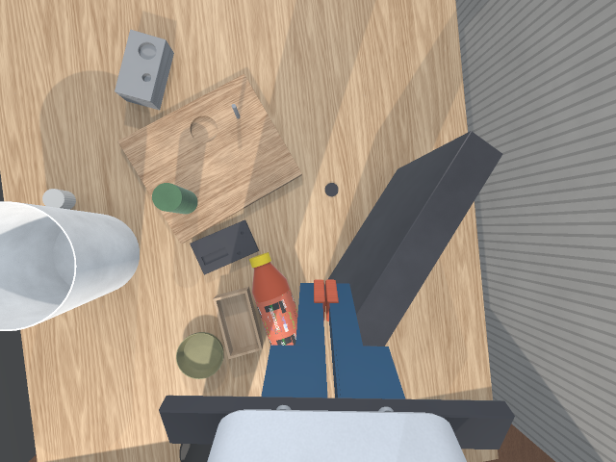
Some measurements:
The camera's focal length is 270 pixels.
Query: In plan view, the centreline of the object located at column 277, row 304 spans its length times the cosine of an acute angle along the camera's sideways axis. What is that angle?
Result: around 71°
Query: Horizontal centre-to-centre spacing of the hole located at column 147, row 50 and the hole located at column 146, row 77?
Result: around 0.037 m
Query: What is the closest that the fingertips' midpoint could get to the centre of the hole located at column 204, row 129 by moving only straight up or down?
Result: around 0.236 m
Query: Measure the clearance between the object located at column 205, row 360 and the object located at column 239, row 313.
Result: around 0.006 m
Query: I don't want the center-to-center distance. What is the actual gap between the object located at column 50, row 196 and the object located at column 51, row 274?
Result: around 0.015 m
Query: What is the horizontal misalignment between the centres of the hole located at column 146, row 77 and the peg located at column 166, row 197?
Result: around 0.178 m
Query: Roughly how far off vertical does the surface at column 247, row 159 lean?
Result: around 90°
